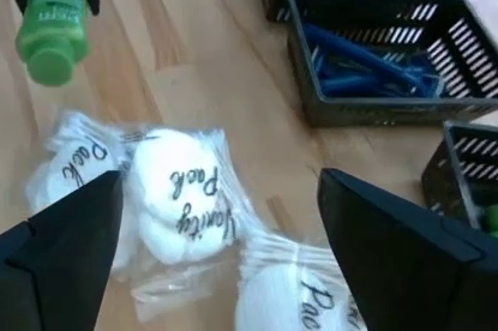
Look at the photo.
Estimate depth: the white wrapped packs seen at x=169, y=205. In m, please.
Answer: 0.215 m
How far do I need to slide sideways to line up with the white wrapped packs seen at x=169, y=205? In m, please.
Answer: 0.023 m left
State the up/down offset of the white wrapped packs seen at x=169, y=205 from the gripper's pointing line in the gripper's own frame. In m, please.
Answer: 0.062 m down
